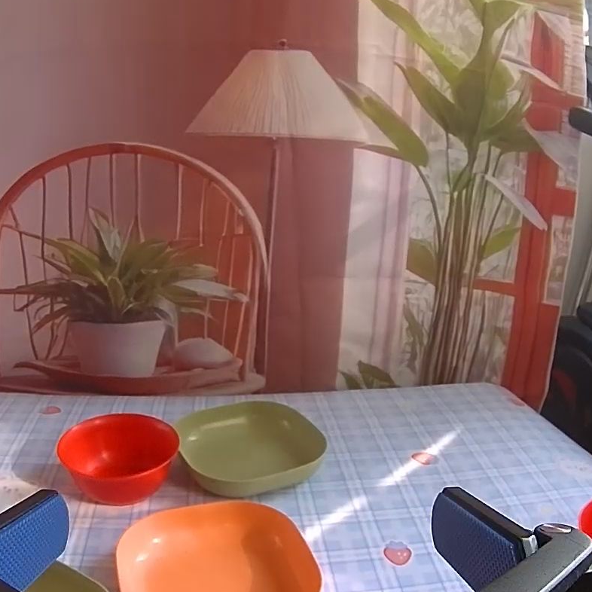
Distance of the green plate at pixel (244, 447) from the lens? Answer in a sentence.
The green plate at pixel (244, 447) appears at a camera distance of 608 millimeters.

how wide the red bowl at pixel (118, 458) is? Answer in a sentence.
Edge to edge, the red bowl at pixel (118, 458) spans 111 millimeters.

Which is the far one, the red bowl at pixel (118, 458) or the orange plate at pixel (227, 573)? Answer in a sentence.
Comparing how far the red bowl at pixel (118, 458) and the orange plate at pixel (227, 573) are from the camera, the farther is the red bowl.

